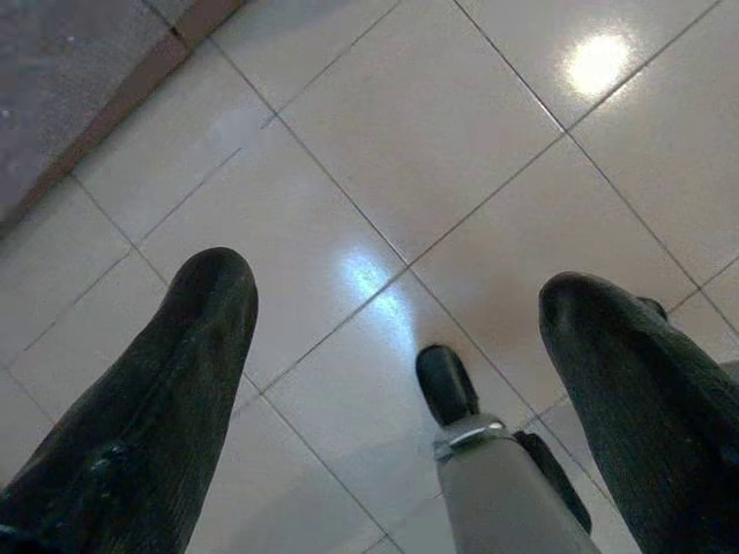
Could you estimate how far pixel (x=180, y=148) is from the camera? No need to be exact. Reply in plain English.
Pixel (x=180, y=148) sits 680 mm from the camera.
How far does the camera sit from pixel (x=357, y=61)? No need to be exact. Reply in plain English.
Pixel (x=357, y=61) has a depth from the camera of 656 mm.
Need depth of pixel (x=137, y=392) from the camera. No need to be exact. Reply in plain English.
Seen from the camera, pixel (x=137, y=392) lies at a depth of 62 mm.
Tell me the distance from the viewpoint to pixel (x=582, y=44). No need to be exact. Reply in plain English.
As far as I can tell, pixel (x=582, y=44) is 630 mm from the camera.
What depth does the camera see pixel (x=236, y=23) at? No need to be exact. Reply in plain English.
The image puts pixel (x=236, y=23) at a depth of 660 mm.
What depth does the camera see pixel (x=402, y=344) at? No need to be exact. Reply in plain English.
The image puts pixel (x=402, y=344) at a depth of 678 mm.
Measure pixel (x=402, y=344) to pixel (x=525, y=195), straight line. No need to be exact. Reply in plain English.
Straight-line distance, pixel (x=402, y=344) to pixel (x=525, y=195): 272 mm.
